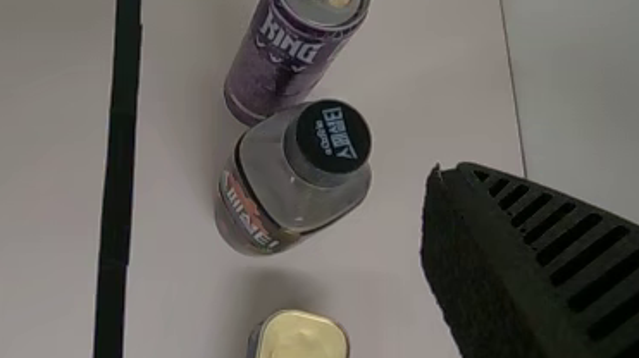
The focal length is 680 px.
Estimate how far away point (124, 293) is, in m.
0.440
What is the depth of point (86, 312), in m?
0.431
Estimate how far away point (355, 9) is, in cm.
36.8
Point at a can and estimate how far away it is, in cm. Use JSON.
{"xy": [314, 4], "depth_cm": 36.3}
